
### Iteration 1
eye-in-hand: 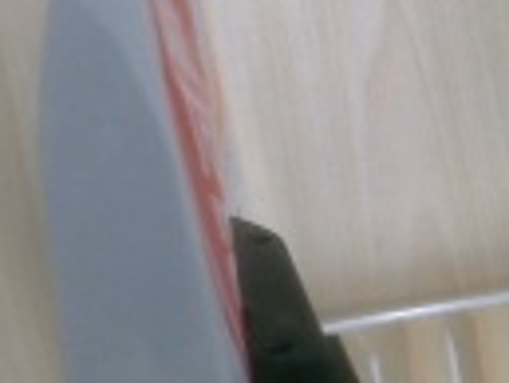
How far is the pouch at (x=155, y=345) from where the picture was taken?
Around 2.9 in.

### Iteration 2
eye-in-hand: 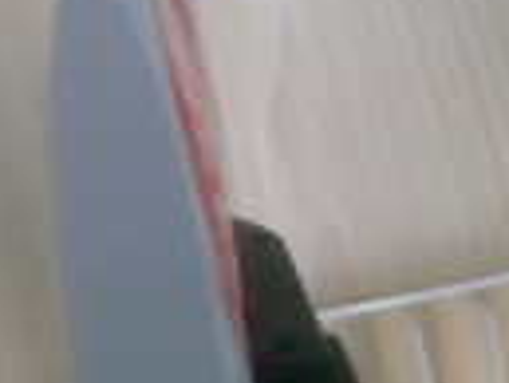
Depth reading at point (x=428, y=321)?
Around 13.0 in.

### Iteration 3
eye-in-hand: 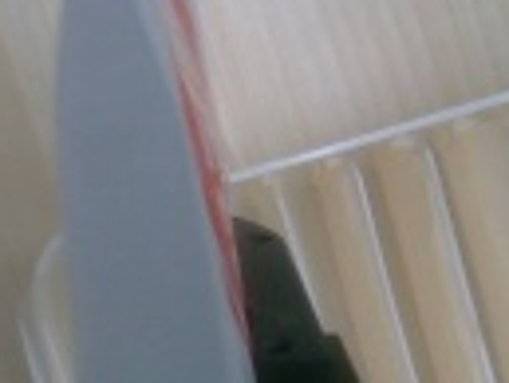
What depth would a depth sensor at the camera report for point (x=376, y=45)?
Around 14.0 in.
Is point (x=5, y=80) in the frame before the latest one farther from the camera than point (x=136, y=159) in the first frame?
Yes.
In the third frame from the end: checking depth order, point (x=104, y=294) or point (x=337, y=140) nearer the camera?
Point (x=104, y=294).
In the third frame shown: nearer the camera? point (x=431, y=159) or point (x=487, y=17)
Point (x=431, y=159).
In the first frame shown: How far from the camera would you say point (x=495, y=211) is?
Around 13.8 in.
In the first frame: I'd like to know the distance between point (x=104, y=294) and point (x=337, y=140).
Around 10.8 in.
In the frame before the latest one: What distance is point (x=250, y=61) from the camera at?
Around 14.5 in.
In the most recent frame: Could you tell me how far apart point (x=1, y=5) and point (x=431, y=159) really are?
Around 6.8 in.
